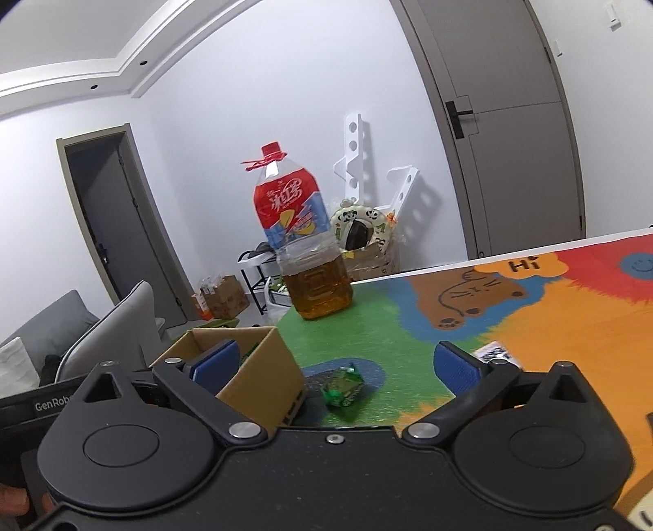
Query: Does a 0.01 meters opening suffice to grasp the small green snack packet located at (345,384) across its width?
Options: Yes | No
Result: No
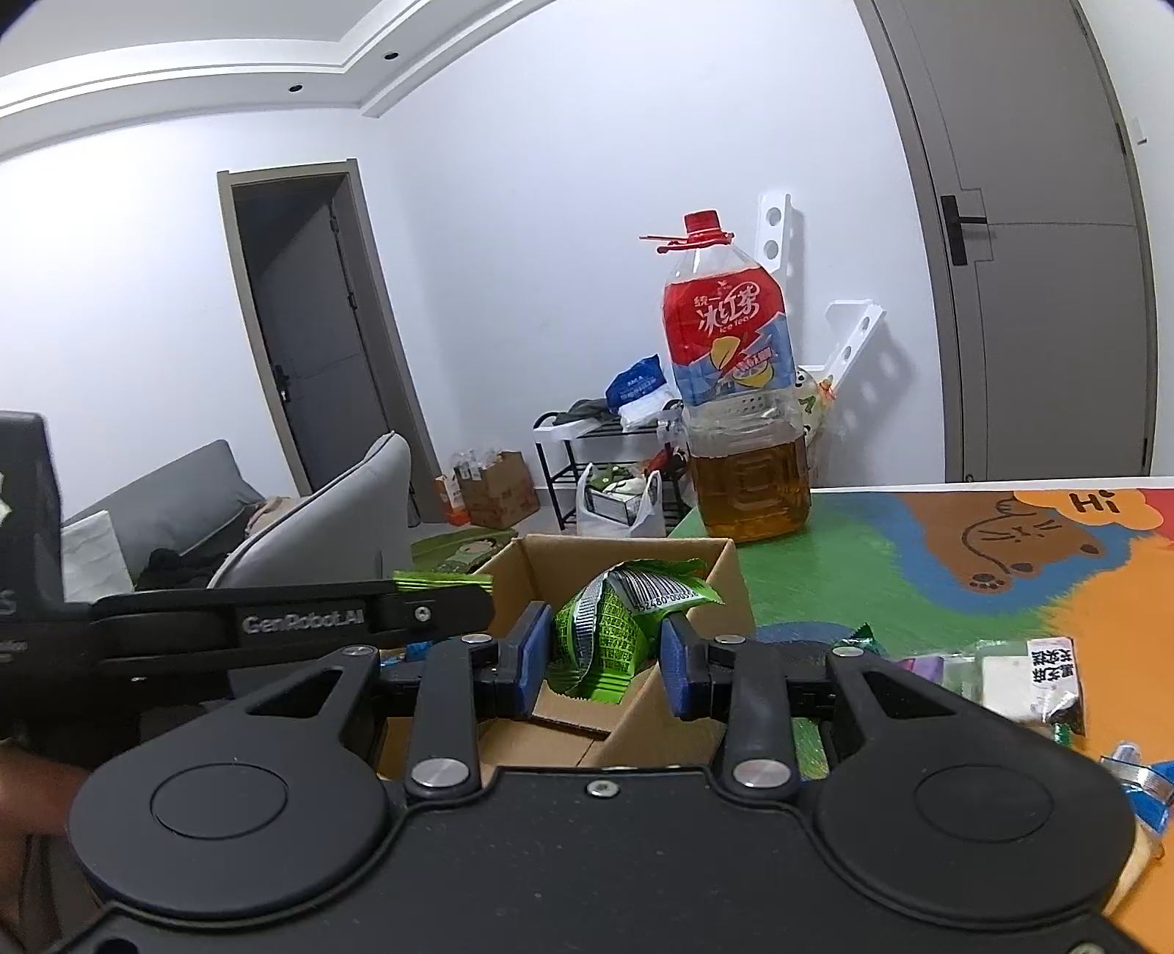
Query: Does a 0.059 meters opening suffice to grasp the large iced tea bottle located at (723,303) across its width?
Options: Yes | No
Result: No
